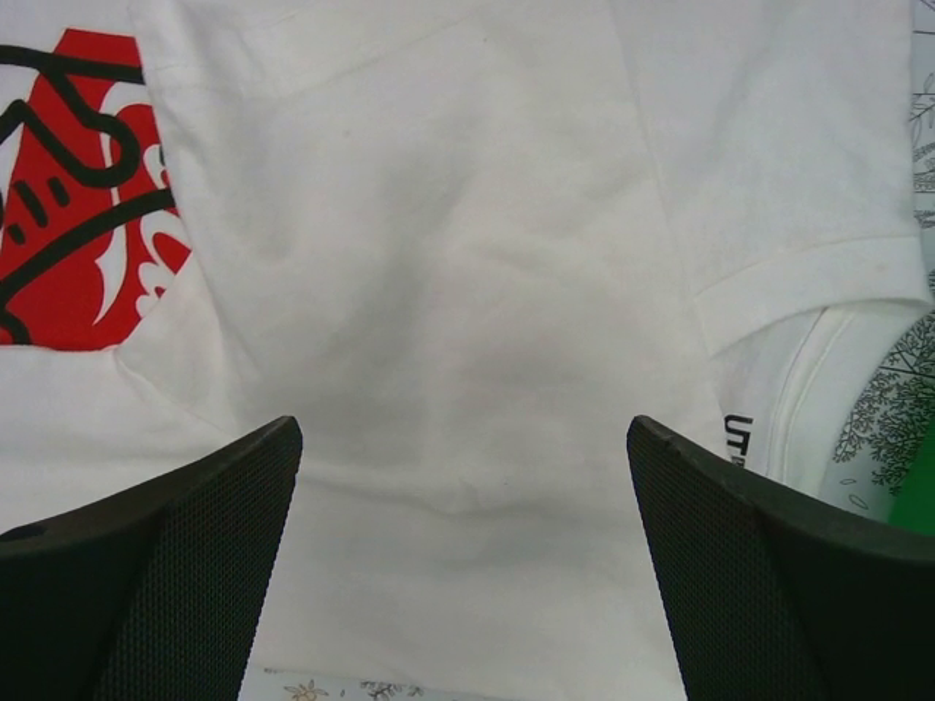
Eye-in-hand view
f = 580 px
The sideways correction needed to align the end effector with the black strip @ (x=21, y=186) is 17.5cm to the left.
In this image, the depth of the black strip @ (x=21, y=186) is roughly 22.3cm.
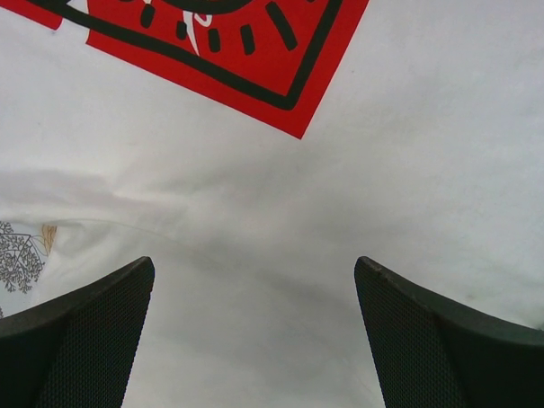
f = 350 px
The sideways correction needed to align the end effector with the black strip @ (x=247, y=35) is 0.4cm to the left.
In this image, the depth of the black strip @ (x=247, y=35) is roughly 18.0cm.
